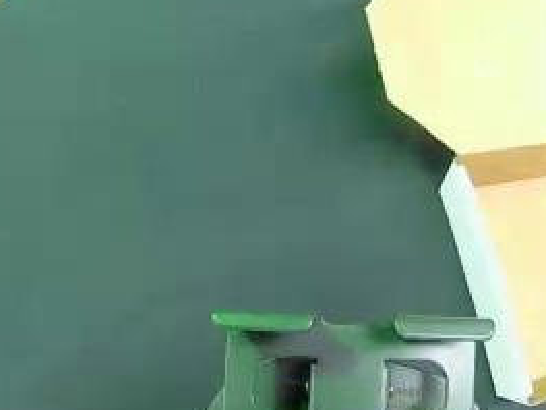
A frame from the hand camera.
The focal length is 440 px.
the point at [396, 75] camera range = 23.5 cm
the point at [98, 19] camera distance = 37.9 cm
larger camera distance the point at [377, 373] or the point at [425, 13] = the point at [425, 13]
the point at [526, 131] observed depth = 23.1 cm
more distant of the point at [50, 251] / the point at [489, 398] = the point at [50, 251]
est. distance the point at [425, 13] to the point at [377, 373] = 22.5 cm
